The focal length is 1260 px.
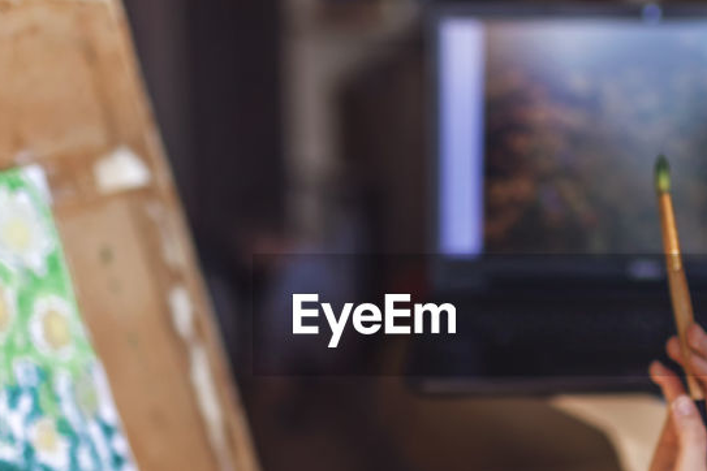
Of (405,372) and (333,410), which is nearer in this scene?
(405,372)

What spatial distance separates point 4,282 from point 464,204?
51cm

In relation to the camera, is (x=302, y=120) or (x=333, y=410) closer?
(x=333, y=410)

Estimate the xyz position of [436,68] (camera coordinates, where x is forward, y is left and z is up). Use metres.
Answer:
(1.24, -0.08, 0.16)

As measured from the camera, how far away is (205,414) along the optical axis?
3.20 feet

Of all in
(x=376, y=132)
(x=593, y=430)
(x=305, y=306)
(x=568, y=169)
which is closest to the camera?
(x=305, y=306)

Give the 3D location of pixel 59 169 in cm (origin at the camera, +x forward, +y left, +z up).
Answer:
(91, 20, 4)

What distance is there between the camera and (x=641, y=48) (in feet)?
4.13

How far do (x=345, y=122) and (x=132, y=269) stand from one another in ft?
11.0

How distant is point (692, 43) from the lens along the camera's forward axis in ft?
4.09

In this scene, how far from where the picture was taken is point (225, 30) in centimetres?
414

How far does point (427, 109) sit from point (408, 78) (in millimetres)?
2421

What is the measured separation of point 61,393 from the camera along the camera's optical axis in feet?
2.84

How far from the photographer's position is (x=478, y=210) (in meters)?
1.23

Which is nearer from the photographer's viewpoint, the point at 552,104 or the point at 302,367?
the point at 552,104

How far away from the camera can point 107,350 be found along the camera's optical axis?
3.01 ft

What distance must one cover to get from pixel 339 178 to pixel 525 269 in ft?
9.63

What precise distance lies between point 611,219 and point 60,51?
0.57 metres

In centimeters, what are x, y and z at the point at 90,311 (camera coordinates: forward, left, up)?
(91, 18, -5)

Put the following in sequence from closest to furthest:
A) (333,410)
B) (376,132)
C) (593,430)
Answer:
(593,430), (333,410), (376,132)

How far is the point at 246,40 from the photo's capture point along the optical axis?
13.5 feet

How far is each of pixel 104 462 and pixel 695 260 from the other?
0.60m

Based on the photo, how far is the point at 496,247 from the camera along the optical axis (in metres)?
1.22
